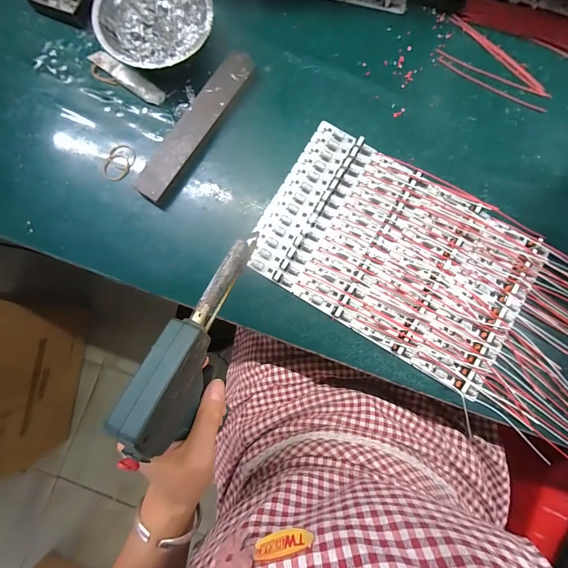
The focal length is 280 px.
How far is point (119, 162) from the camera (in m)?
0.324
